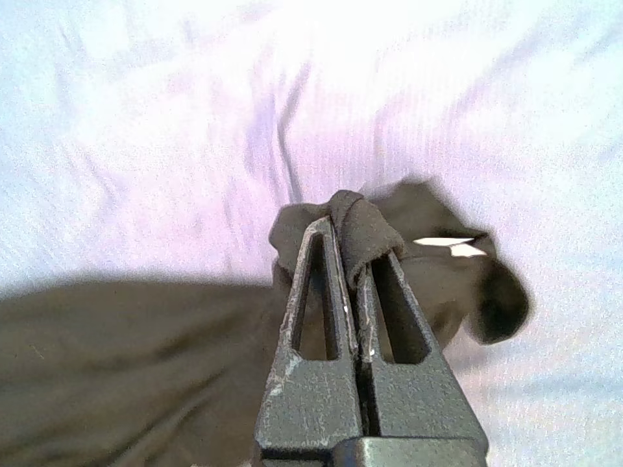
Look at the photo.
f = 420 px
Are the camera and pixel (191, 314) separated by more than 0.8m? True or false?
false
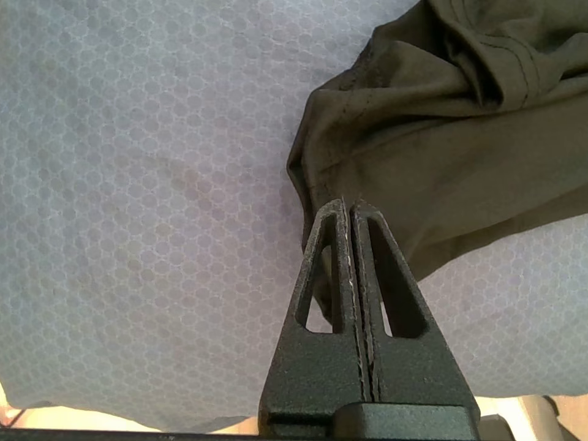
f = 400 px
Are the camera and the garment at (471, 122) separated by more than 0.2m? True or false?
false
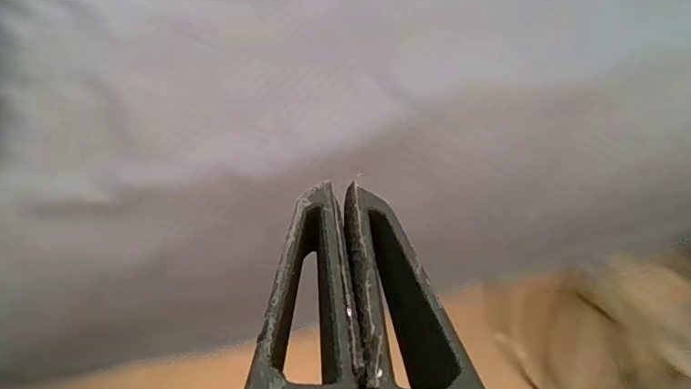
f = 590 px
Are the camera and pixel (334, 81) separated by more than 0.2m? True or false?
true
